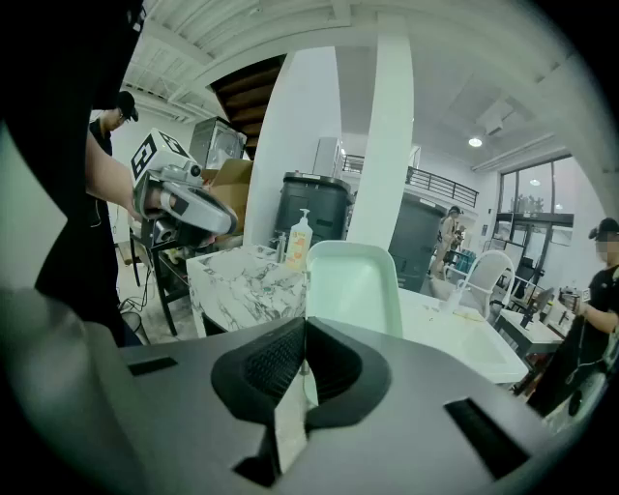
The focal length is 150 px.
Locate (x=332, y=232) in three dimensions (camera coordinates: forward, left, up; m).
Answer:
(1.065, -0.164, 0.097)

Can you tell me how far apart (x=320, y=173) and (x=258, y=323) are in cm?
209.5

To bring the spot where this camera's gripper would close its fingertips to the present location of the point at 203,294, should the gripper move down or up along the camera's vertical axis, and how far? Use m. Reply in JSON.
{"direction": "down", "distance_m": 0.134}

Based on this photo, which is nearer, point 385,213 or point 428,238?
point 385,213

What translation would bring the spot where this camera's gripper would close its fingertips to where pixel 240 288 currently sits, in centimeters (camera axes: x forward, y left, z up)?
(30.4, 20.5, -7.8)

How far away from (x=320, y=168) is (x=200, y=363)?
2.293 meters

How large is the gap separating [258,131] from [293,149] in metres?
1.221

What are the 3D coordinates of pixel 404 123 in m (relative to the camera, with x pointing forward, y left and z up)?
(0.508, -0.459, 0.594)

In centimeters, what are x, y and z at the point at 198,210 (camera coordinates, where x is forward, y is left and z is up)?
(14.8, 13.4, 4.2)

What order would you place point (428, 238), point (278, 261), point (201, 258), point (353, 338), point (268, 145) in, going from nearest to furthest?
point (353, 338) < point (201, 258) < point (278, 261) < point (428, 238) < point (268, 145)

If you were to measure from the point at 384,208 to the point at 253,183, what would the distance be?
1.002 m

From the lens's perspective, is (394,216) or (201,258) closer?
(201,258)

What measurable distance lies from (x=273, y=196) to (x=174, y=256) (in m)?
1.200

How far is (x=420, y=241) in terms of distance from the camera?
0.895 metres

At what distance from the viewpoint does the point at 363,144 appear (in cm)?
418.1

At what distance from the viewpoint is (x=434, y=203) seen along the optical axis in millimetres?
771

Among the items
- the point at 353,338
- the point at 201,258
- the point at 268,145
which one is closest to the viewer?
the point at 353,338

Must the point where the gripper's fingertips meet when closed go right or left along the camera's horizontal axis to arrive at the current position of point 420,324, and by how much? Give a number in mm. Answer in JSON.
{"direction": "right", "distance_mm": 486}

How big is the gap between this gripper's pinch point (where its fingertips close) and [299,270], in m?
0.618

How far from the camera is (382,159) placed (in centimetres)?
58.7

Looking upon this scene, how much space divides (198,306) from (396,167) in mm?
1076

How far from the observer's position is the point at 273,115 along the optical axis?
0.957 meters

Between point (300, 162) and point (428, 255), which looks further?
point (300, 162)

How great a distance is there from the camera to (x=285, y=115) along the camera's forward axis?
1.091 m

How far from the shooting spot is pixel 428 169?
15.165 feet

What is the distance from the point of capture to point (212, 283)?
0.436 metres

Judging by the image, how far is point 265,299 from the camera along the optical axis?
0.396m
